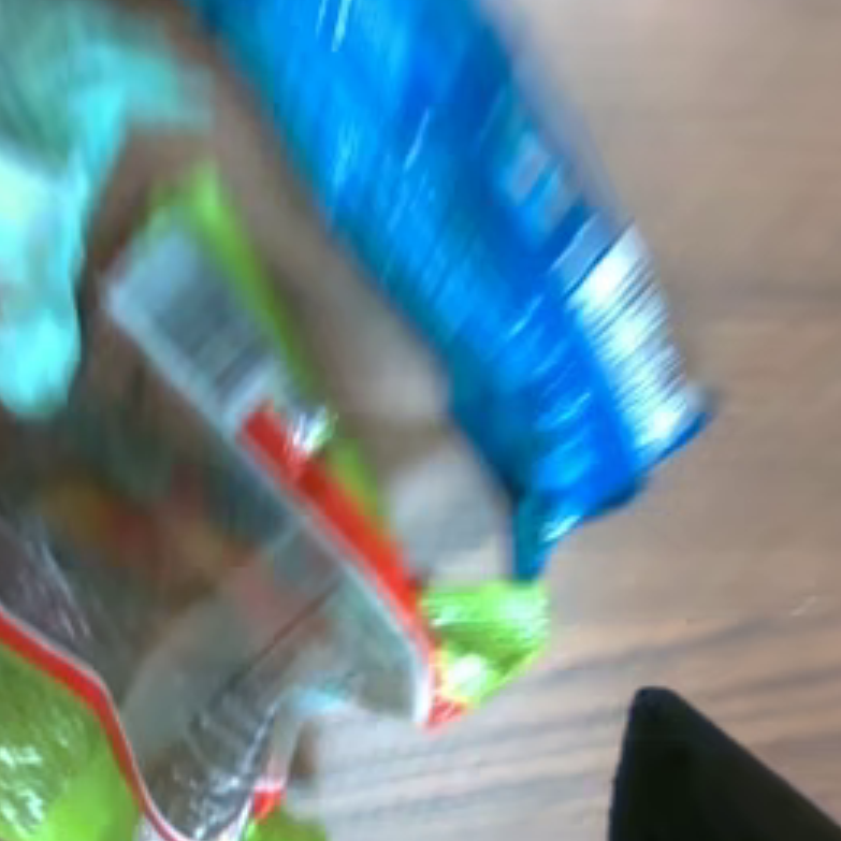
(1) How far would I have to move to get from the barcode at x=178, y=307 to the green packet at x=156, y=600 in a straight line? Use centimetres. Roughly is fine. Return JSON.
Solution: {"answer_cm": 6}
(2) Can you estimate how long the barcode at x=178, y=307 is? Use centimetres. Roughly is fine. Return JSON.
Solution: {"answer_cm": 4}
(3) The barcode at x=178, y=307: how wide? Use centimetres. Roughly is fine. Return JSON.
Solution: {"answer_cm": 2}
